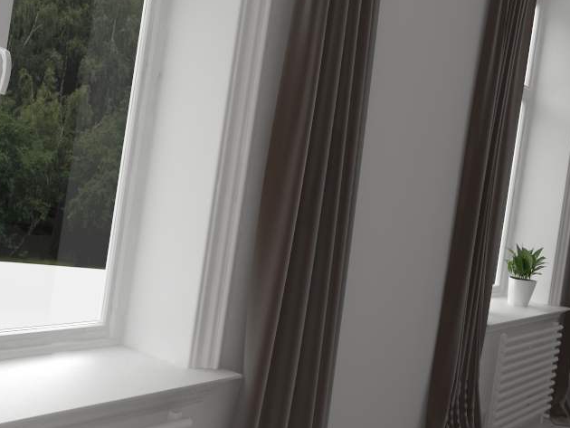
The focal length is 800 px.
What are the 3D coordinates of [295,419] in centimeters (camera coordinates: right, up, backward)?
(3, -64, -252)

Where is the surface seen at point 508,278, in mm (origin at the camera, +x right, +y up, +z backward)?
(1422, -408, -5042)

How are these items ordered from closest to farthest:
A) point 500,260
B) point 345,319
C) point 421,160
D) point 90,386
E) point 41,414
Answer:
point 41,414 → point 90,386 → point 345,319 → point 421,160 → point 500,260

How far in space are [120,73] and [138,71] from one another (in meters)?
0.06

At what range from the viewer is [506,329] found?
4.23m

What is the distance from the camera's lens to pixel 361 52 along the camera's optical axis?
2.50 meters

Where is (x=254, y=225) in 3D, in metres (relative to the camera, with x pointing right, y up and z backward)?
(-0.09, -0.03, -2.45)

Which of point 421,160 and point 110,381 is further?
point 421,160

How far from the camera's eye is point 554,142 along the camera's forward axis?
193 inches

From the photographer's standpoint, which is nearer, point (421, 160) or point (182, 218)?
point (182, 218)

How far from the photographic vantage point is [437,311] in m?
3.56

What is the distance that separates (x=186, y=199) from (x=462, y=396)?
1920 millimetres

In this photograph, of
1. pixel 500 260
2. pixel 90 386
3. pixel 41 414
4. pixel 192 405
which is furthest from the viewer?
pixel 500 260

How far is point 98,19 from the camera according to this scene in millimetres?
2313

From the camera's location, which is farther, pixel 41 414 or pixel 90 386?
pixel 90 386

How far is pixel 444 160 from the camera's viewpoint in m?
3.40

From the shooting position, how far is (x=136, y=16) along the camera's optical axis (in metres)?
2.42

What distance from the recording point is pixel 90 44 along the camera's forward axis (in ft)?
7.56

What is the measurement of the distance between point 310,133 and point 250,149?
0.20 metres

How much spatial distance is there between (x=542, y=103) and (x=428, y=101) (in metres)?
2.03

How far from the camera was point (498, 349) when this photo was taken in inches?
159

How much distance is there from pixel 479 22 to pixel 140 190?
1.81 m

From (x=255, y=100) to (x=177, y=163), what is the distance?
12.0 inches
